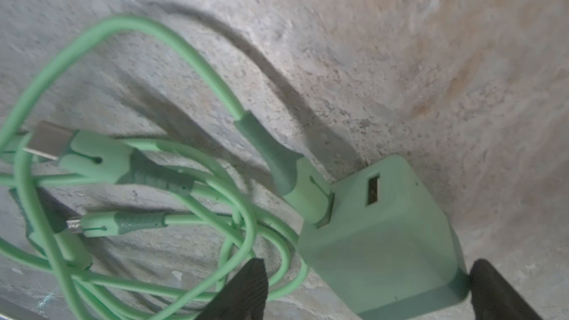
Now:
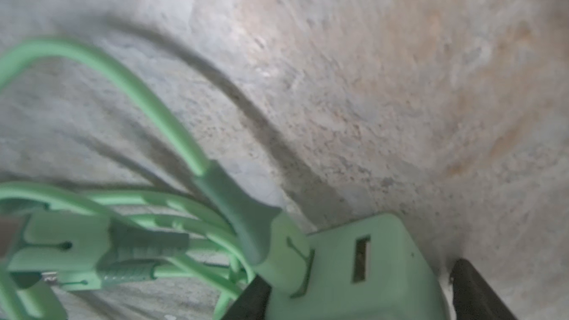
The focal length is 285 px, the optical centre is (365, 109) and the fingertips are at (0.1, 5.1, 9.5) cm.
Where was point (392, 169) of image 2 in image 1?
[368, 111]
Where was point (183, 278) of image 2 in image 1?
[190, 228]
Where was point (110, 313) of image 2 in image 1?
[121, 271]
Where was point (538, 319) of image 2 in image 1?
[509, 264]
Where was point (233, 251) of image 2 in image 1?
[234, 201]
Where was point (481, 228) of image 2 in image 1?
[448, 167]
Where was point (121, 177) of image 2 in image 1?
[139, 126]
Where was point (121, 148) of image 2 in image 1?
[141, 98]
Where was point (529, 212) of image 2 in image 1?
[487, 149]
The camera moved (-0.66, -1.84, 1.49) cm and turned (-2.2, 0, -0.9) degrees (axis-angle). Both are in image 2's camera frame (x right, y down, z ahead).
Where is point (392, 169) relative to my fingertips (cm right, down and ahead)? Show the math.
Match in image 1: (368, 111)
Lens distortion: small
With the camera's turn undone = (368, 111) rotated by (2.2, 0, 0.9) degrees = (368, 100)
Disparity in y = 100 - 169 = -69 px
Pixels from centre = 100 - 109 = -9 px
Depth = (focal length × move down - pixels from centre × move ahead) / disparity = (285 × (-1.84) - (-9) × 1.49) / (-69) = (-524.4 - (-13.41)) / (-69) = -510.99 / (-69) = 7.4 cm
Right of the camera = (x - centre x) × depth / focal length = (392 - 365) × 7.4 / 285 = 0.7 cm
Down from the camera = (y - centre y) × depth / focal length = (169 - 109) × 7.4 / 285 = 1.6 cm
From the fingertips = (right, down, depth) - fingertips = (0.7, 1.6, 7.4) - (0.1, 5.1, 9.5) = (0.6, -3.5, -2.1) cm
Is that point where the fingertips would close? no
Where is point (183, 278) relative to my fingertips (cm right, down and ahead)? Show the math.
Match in image 1: (190, 228)
Lens distortion: small
With the camera's turn undone = (190, 228) rotated by (2.2, 0, 0.9) degrees = (191, 213)
Disparity in y = 213 - 278 = -65 px
Pixels from centre = 213 - 109 = 104 px
Depth = (focal length × move down - pixels from centre × move ahead) / disparity = (285 × (-1.84) - 104 × 1.49) / (-65) = (-524.4 - 154.96) / (-65) = -679.36 / (-65) = 10.5 cm
Right of the camera ≈ -6.7 cm
Down from the camera ≈ 5.8 cm
From the fingertips = (right, down, depth) - fingertips = (-6.7, 5.8, 10.5) - (0.1, 5.1, 9.5) = (-6.8, 0.7, 1.0) cm
Is that point where the fingertips would close? no
